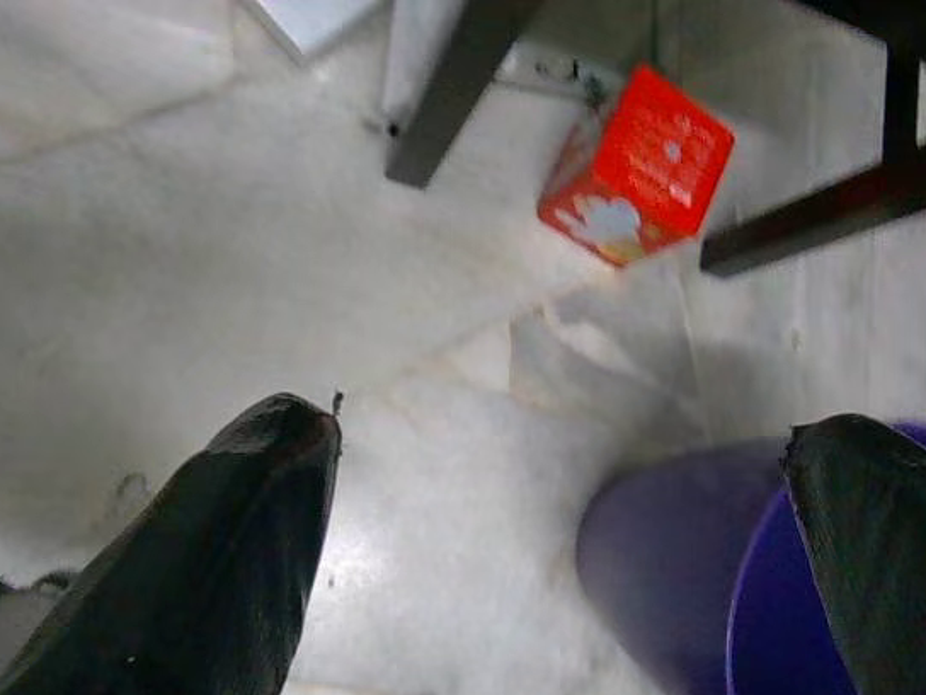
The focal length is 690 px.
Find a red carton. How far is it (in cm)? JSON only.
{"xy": [637, 164], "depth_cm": 55.7}
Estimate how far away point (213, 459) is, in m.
0.074
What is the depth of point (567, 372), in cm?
68.1
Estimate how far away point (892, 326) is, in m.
0.831
